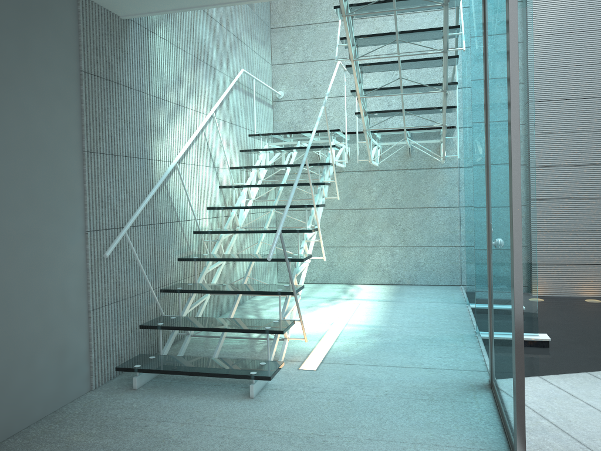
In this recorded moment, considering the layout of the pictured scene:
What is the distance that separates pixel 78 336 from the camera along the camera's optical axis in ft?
8.42

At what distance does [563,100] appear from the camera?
4904mm

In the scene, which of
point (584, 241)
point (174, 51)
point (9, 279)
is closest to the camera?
point (9, 279)

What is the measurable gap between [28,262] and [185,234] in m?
1.46

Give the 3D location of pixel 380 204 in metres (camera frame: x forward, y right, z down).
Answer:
(5.51, 0.84, -0.03)

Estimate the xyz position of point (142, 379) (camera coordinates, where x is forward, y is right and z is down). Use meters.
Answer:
(2.68, -0.82, 0.89)

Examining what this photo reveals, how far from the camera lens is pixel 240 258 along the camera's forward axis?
3225mm

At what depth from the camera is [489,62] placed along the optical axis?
7.73ft

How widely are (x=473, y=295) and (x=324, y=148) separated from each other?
164 cm

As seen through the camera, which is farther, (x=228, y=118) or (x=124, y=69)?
(x=228, y=118)

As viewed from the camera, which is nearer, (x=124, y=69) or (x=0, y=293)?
(x=0, y=293)

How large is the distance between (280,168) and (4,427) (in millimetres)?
2673

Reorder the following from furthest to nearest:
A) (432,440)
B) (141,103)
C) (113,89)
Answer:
1. (141,103)
2. (113,89)
3. (432,440)

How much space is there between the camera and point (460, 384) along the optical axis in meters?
2.59

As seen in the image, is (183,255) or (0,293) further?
(183,255)

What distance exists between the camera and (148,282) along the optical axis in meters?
3.00

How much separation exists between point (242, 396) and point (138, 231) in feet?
3.84

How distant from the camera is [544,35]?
4.92m

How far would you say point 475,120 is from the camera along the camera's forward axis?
323cm

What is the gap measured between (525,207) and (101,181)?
2.62 metres

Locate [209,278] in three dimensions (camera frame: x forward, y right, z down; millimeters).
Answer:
(4058, -707, 550)

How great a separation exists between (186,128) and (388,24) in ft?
9.14

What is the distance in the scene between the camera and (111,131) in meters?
2.85
